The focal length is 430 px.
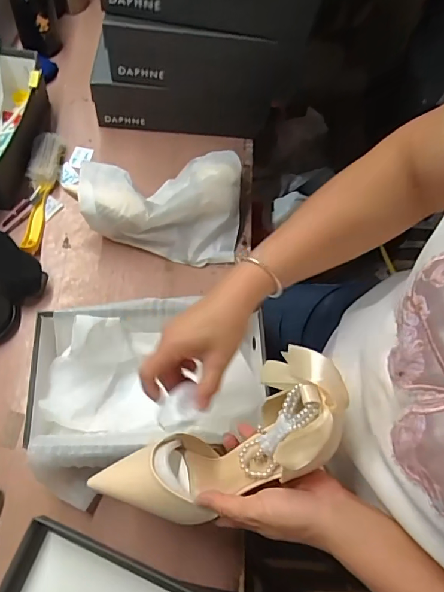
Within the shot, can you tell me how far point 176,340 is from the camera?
405 mm

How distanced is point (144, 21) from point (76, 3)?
1.245 feet

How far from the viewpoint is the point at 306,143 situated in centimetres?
121.6

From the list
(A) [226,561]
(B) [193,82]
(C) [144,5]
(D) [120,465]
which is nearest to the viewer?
(D) [120,465]

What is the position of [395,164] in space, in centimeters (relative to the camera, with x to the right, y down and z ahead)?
(14.6, -11.3, 42.2)

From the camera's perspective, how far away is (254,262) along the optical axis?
41.6 centimetres

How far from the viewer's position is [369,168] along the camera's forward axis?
1.410ft

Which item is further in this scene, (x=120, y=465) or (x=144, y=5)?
(x=144, y=5)

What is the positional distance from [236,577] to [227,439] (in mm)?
227

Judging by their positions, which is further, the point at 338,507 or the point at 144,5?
the point at 144,5

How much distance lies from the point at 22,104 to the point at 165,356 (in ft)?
2.020

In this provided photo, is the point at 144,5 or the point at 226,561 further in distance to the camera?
the point at 144,5

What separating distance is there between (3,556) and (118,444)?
220 millimetres

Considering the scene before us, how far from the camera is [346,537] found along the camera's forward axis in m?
0.347

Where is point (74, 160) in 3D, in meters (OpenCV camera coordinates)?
(-0.269, -0.234, 0.746)

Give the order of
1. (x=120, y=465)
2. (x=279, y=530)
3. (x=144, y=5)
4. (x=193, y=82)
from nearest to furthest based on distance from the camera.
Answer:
(x=279, y=530) → (x=120, y=465) → (x=144, y=5) → (x=193, y=82)

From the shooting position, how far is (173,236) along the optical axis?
0.675 meters

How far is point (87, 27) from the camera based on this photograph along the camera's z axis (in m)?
0.912

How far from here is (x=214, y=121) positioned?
766 millimetres

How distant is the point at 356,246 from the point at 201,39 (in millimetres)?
402

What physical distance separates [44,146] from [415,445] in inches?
27.32

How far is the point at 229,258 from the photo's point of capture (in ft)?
2.314

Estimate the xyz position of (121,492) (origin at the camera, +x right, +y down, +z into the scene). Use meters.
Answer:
(-0.109, 0.206, 0.423)
